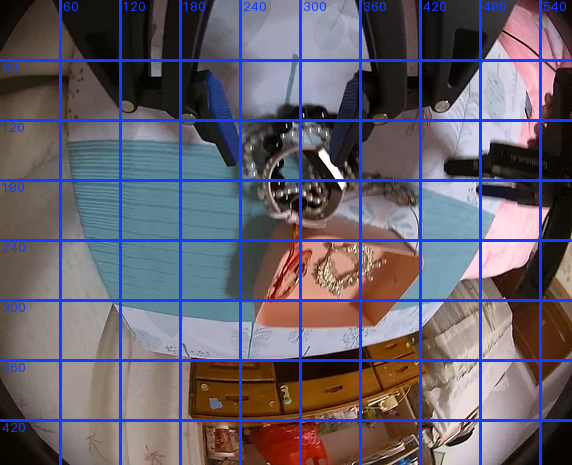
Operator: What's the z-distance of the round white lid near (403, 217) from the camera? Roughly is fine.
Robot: 0.24 meters
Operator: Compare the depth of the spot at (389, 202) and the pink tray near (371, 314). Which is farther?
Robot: the pink tray near (371, 314)
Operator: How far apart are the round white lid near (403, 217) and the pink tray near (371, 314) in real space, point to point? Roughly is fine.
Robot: 0.15 meters
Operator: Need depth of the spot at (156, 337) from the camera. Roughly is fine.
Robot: 0.28 meters
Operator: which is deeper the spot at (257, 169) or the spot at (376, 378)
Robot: the spot at (376, 378)
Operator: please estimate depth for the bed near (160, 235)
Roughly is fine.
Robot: 0.19 meters
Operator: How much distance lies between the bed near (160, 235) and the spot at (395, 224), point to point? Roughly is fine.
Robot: 0.26 meters
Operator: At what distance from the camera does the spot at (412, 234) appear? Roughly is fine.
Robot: 0.25 meters
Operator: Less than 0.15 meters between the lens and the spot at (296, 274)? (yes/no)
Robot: no
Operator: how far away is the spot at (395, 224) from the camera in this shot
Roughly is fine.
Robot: 0.24 meters
